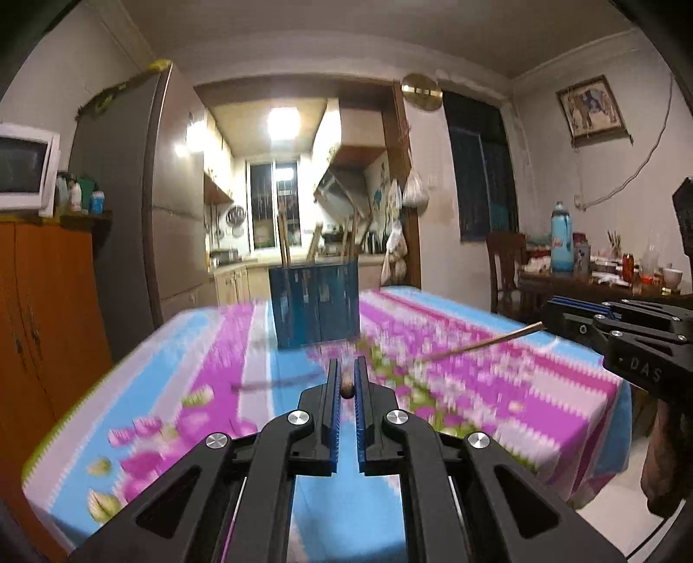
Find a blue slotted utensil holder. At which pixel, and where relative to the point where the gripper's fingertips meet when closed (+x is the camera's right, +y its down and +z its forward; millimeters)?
[316,303], offset (-45, -21, 290)

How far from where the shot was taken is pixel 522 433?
0.582 ft

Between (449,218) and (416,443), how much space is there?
1.895m

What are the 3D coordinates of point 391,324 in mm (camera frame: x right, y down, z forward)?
(93, 60, 528)

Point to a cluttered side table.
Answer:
(607,282)

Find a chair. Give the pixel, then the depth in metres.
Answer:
(505, 269), 1.849 metres

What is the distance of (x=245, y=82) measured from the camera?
4.156 ft

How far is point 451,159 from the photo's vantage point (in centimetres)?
167.1

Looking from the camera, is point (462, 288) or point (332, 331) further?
point (462, 288)

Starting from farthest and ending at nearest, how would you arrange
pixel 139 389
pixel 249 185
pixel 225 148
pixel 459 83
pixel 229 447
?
pixel 249 185
pixel 225 148
pixel 459 83
pixel 139 389
pixel 229 447

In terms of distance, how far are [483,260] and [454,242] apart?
12.97 inches

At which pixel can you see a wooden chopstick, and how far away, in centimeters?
(347, 389), 11.8 centimeters

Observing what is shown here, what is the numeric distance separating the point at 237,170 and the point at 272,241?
3.854 feet

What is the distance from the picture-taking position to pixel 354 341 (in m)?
0.449

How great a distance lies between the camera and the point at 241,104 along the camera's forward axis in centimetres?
188.7

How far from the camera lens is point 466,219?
1833mm

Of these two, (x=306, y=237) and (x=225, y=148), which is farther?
(x=306, y=237)

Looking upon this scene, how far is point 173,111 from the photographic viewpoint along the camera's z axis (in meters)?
0.759

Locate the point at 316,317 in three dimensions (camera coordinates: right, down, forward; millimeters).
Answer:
(-46, 36, 426)

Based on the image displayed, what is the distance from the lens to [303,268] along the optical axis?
1.325ft

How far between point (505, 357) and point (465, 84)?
2433mm
